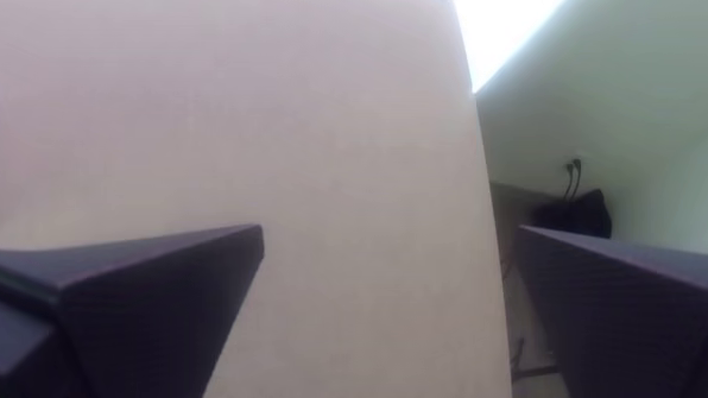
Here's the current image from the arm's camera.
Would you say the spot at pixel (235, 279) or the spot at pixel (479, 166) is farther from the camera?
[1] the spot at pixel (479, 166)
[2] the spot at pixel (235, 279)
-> 1
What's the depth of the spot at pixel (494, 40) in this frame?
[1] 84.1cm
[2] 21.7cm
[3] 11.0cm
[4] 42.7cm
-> 1
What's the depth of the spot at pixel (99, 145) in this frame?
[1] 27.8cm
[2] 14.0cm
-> 1
